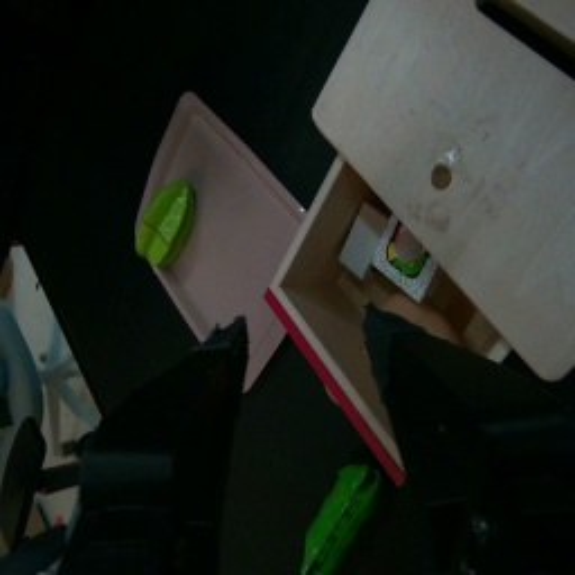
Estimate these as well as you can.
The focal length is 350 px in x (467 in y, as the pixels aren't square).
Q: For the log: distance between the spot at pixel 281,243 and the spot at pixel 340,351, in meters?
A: It comes to 0.140 metres.
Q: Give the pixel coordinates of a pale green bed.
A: The camera can't see the pale green bed from here.
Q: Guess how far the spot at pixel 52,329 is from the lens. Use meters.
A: 2.312 metres, roughly.
